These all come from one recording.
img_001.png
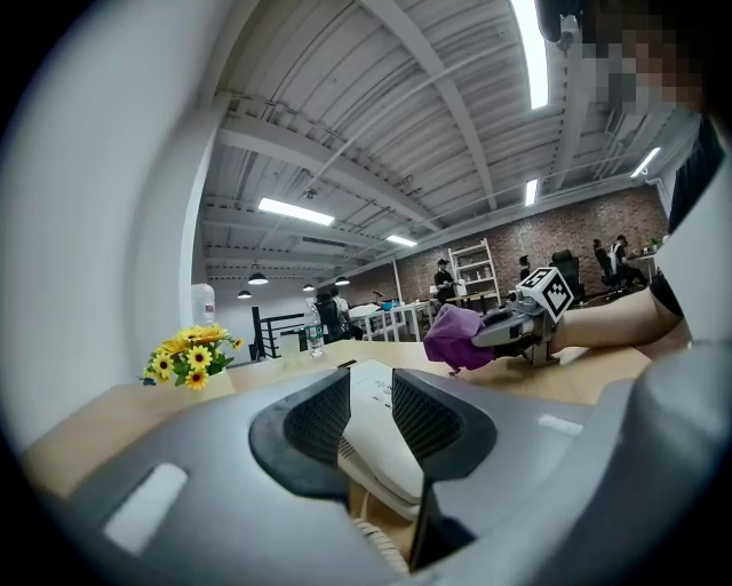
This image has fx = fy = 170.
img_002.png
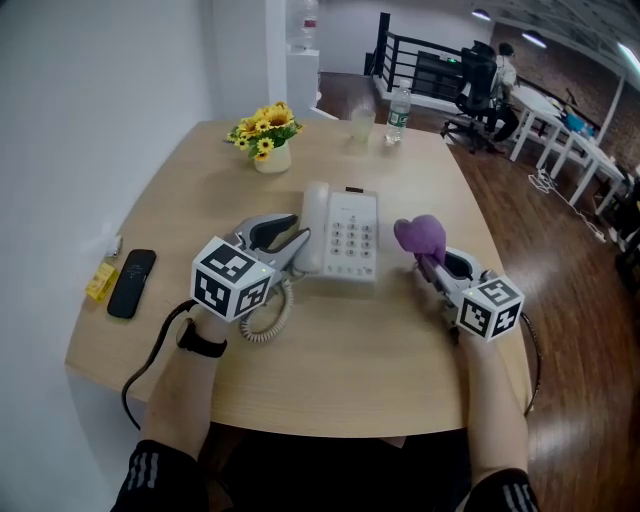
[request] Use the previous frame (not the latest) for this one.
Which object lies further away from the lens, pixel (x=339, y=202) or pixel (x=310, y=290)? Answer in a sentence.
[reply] Pixel (x=310, y=290) is further.
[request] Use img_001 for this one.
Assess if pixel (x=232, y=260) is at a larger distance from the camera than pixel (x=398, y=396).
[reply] yes
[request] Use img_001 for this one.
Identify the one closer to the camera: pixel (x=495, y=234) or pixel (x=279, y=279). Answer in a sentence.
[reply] Pixel (x=495, y=234) is nearer.
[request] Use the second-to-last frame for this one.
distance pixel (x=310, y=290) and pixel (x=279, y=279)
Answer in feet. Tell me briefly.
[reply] Roughly 3.9 feet in a straight line.
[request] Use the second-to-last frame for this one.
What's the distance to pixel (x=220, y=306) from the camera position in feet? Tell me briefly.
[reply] About 15.2 feet.
